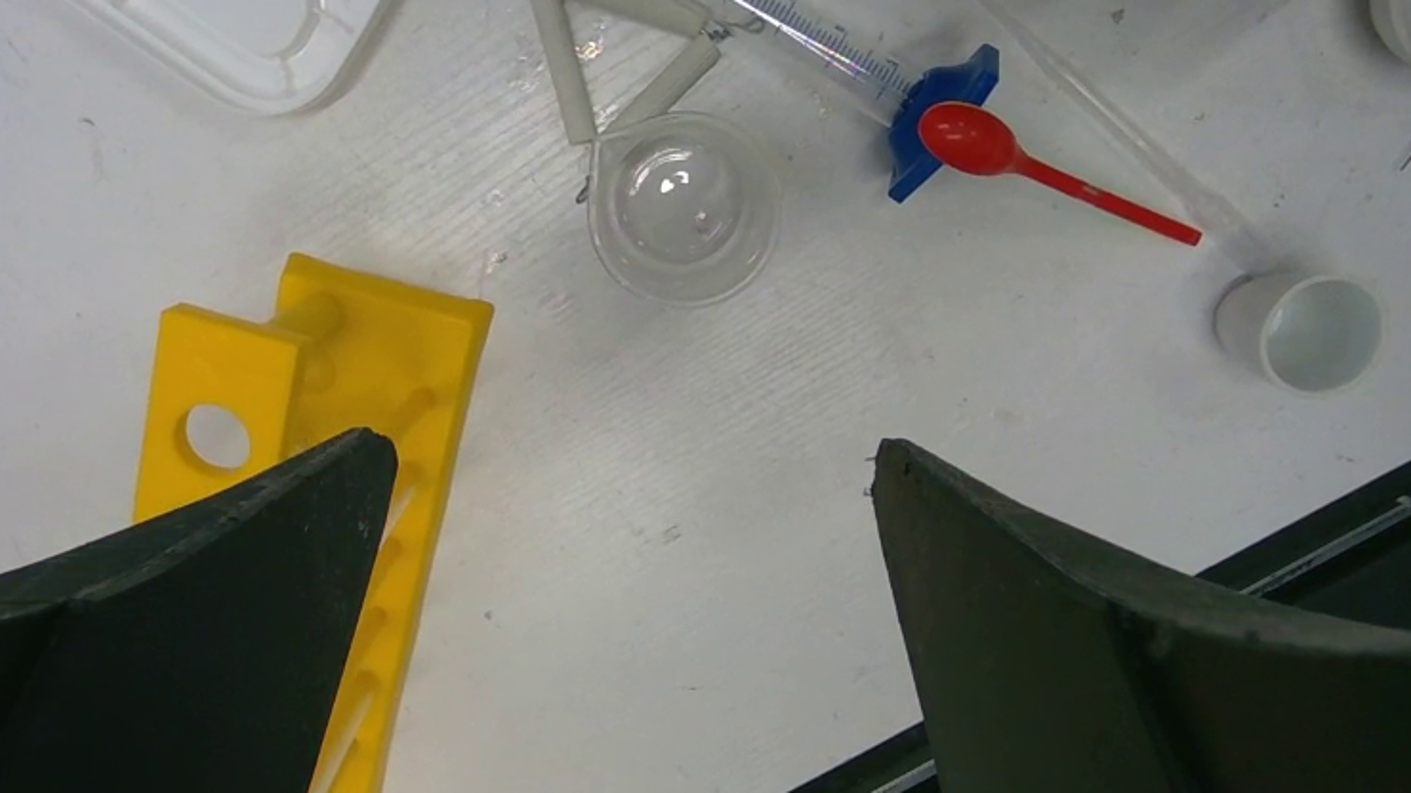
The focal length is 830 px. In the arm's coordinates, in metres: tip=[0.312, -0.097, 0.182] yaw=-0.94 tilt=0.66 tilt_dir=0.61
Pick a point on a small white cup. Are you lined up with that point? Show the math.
Small white cup: at (1299, 321)
Where the gripper would land if lowered straight down: (641, 302)
Error right in the picture ≈ 0.245 m
Error up in the picture ≈ -0.003 m
Picture right, in the arm's axes = (cos(yaw), sin(yaw)) = (cos(-0.94), sin(-0.94)) = (0.590, -0.808)
Picture up, in the arm's axes = (-sin(yaw), cos(yaw)) = (0.808, 0.590)
Move = error right × picture right + error up × picture up = 0.245 × (0.590, -0.808) + (-0.003) × (0.808, 0.590) = (0.142, -0.200) m
Target = tip + move = (0.312, -0.097) + (0.142, -0.200) = (0.454, -0.297) m
Distance to move = √(0.142² + (-0.200)²) = 0.245 m
Lined up (within 0.02 m)? 0.245 ≥ 0.02, so no
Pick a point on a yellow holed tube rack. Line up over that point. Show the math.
Yellow holed tube rack: at (361, 359)
Where the gripper would land if lowered straight down: (641, 302)
Error right in the picture ≈ -0.105 m
Error up in the picture ≈ -0.020 m
Picture right, in the arm's axes = (cos(yaw), sin(yaw)) = (cos(-0.94), sin(-0.94)) = (0.590, -0.808)
Picture up, in the arm's axes = (-sin(yaw), cos(yaw)) = (0.808, 0.590)
Move = error right × picture right + error up × picture up = -0.105 × (0.590, -0.808) + (-0.020) × (0.808, 0.590) = (-0.078, 0.073) m
Target = tip + move = (0.312, -0.097) + (-0.078, 0.073) = (0.234, -0.024) m
Distance to move = √((-0.078)² + 0.073²) = 0.107 m
Lined up before moving (within 0.02 m)? 0.107 ≥ 0.02, so no
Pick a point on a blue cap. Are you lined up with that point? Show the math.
Blue cap: at (956, 82)
Where the gripper would land if lowered straight down: (641, 302)
Error right in the picture ≈ 0.101 m
Error up in the picture ≈ 0.077 m
Picture right, in the arm's axes = (cos(yaw), sin(yaw)) = (cos(-0.94), sin(-0.94)) = (0.590, -0.808)
Picture up, in the arm's axes = (-sin(yaw), cos(yaw)) = (0.808, 0.590)
Move = error right × picture right + error up × picture up = 0.101 × (0.590, -0.808) + 0.077 × (0.808, 0.590) = (0.122, -0.036) m
Target = tip + move = (0.312, -0.097) + (0.122, -0.036) = (0.434, -0.133) m
Distance to move = √(0.122² + (-0.036)²) = 0.127 m
Lined up (within 0.02 m)? 0.127 ≥ 0.02, so no
